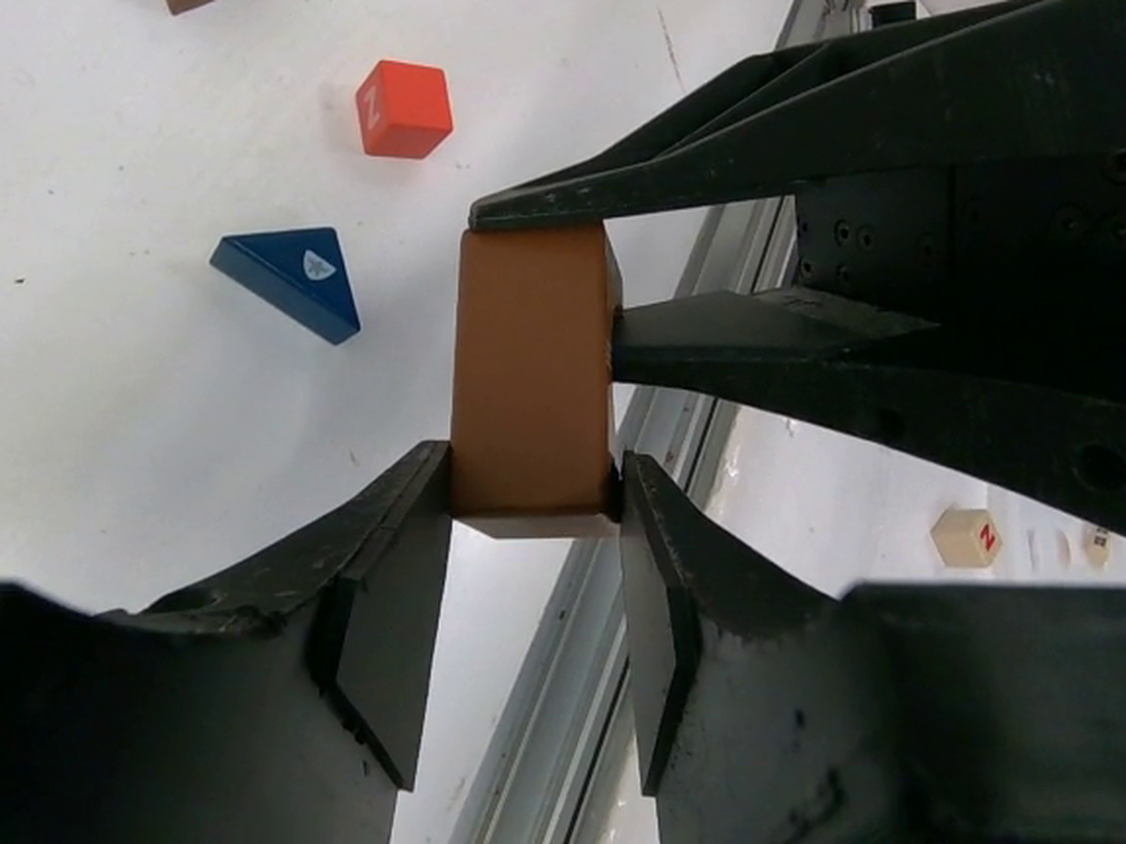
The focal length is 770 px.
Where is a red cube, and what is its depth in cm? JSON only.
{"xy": [400, 100], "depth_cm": 31.5}
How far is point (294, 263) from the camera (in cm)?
27.7
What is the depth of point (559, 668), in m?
0.354
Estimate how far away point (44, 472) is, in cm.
24.6
